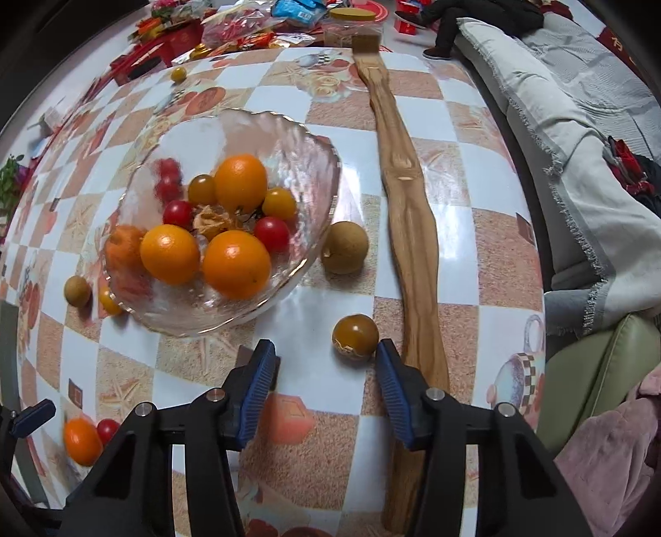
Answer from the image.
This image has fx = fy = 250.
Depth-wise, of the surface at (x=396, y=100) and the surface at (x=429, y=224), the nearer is the surface at (x=429, y=224).
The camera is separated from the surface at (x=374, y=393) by 12.5 centimeters.
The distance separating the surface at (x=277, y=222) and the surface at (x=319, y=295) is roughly 4.6 centimeters.
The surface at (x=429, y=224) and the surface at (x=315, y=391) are 11.6 centimeters apart.
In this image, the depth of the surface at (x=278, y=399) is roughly 12.5 centimeters.
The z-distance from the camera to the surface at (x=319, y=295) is 14.0 centimeters.
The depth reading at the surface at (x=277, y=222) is 13.0 centimeters.
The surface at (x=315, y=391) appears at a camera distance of 12.6 centimeters.
